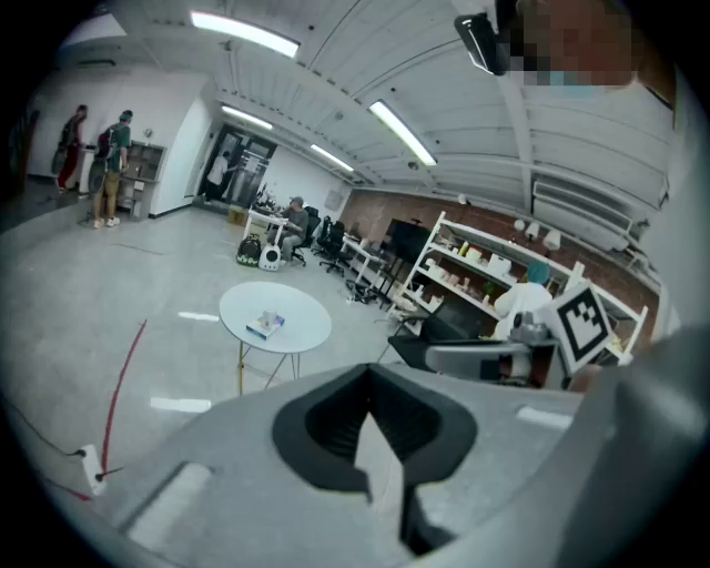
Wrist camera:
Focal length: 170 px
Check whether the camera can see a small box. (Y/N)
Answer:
Y.
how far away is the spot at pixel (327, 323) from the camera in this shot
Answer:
About 0.83 metres.
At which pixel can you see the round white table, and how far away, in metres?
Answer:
(298, 323), 0.73 metres
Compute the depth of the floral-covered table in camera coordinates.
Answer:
Floral-covered table not visible.
